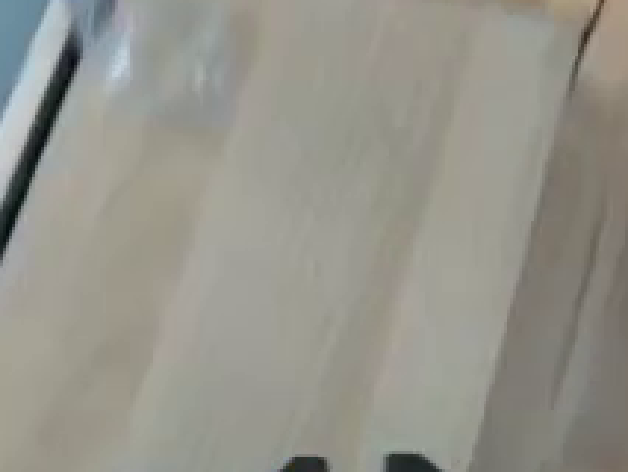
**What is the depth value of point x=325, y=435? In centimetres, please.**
35 cm.

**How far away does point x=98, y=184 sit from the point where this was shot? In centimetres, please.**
39 cm.

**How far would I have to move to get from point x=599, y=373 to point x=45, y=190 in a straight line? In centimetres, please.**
24 cm.

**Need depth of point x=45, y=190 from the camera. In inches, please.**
15 in.

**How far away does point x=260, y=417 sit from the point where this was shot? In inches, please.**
14 in.

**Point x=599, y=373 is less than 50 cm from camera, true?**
Yep.

